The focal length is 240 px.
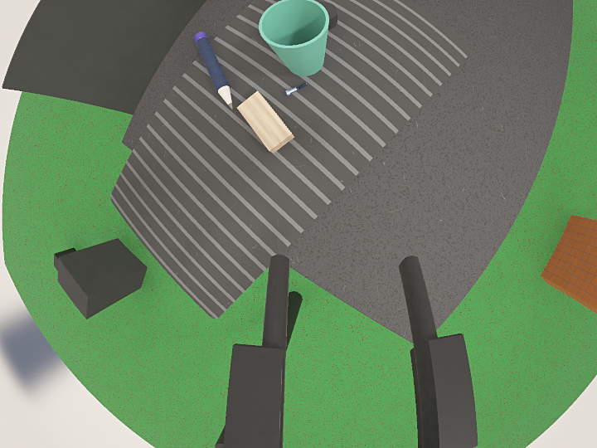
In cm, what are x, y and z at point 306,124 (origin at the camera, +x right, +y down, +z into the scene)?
(0.9, -11.6, 27.0)

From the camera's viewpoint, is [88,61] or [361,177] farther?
[88,61]

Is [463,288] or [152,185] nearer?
[463,288]

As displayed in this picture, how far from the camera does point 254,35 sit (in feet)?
0.84

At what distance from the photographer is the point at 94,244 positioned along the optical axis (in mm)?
1497

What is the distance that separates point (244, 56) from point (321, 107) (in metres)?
0.13

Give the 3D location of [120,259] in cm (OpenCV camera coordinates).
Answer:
(-115.8, 22.9, 129.2)

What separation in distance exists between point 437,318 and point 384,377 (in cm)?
136.9

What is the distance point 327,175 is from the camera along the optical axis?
0.28 meters

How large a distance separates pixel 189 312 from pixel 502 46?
1791 millimetres

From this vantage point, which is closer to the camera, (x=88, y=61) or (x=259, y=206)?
(x=259, y=206)

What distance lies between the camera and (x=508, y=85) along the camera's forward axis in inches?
8.42

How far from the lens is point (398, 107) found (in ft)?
0.82

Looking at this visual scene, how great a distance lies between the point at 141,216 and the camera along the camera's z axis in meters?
0.33

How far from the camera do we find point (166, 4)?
39.1cm

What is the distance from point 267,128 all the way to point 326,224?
5.14 inches

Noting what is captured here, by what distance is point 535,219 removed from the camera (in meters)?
0.98
